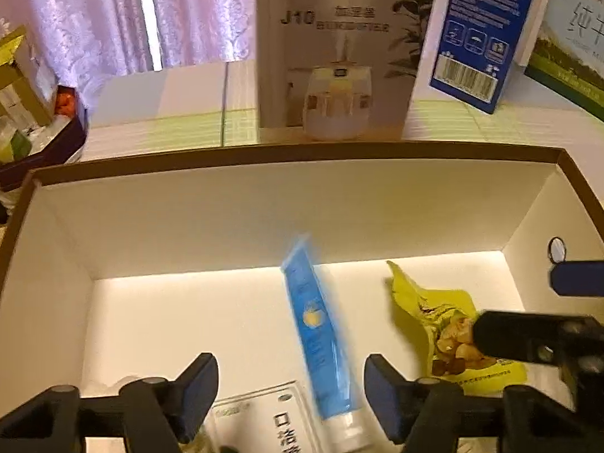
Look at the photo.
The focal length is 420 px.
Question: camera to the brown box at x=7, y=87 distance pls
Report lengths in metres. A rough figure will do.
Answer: 0.64 metres

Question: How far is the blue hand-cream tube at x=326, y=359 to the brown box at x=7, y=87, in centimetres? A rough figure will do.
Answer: 82 centimetres

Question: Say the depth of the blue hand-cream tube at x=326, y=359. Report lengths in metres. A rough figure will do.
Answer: 0.26 metres

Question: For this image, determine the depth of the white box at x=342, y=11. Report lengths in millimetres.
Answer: 257 millimetres

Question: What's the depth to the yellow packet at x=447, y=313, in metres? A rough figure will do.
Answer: 0.25 metres

